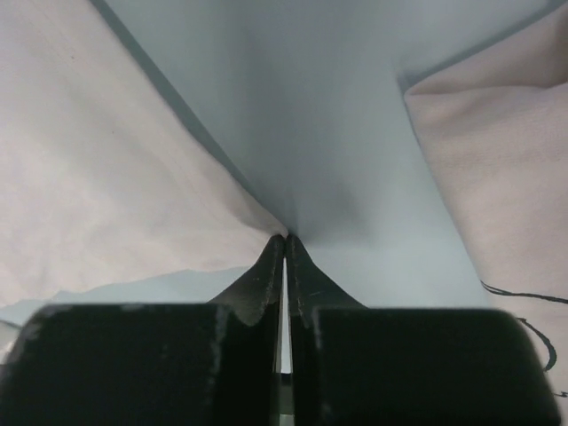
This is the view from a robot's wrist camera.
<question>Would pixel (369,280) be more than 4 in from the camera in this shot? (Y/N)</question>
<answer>Y</answer>
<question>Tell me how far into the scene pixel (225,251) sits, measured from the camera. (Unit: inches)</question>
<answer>6.8 in</answer>
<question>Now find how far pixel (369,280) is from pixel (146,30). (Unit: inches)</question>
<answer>5.4 in</answer>
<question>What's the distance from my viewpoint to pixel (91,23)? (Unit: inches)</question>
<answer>3.9 in</answer>
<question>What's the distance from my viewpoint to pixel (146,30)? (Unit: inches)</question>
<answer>3.9 in</answer>
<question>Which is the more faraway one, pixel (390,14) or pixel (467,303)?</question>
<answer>pixel (467,303)</answer>
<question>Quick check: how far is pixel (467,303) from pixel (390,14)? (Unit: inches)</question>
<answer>5.4 in</answer>
